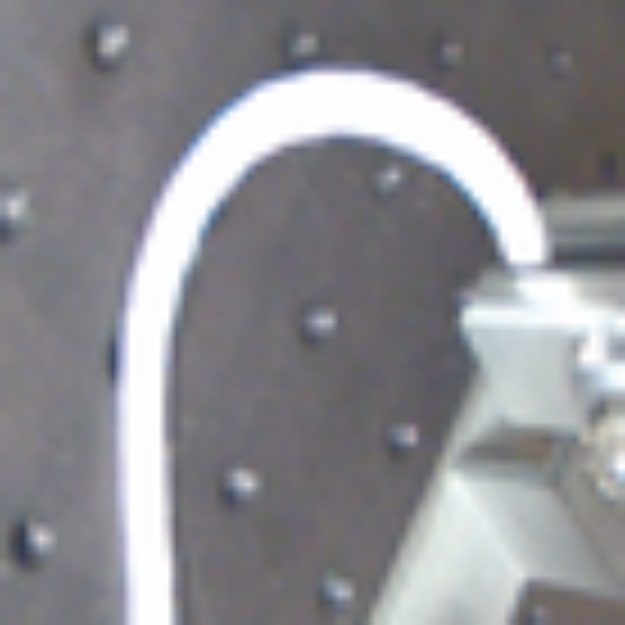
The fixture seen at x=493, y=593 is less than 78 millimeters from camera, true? Nope
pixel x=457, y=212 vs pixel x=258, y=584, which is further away It would be pixel x=457, y=212.
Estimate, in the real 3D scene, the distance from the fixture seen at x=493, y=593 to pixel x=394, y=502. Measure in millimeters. Just about 28 millimeters.
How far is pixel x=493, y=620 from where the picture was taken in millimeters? 179 millimeters, roughly.
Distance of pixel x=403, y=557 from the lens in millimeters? Estimated at 167 millimeters.
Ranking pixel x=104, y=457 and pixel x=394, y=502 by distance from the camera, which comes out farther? The farther one is pixel x=394, y=502.
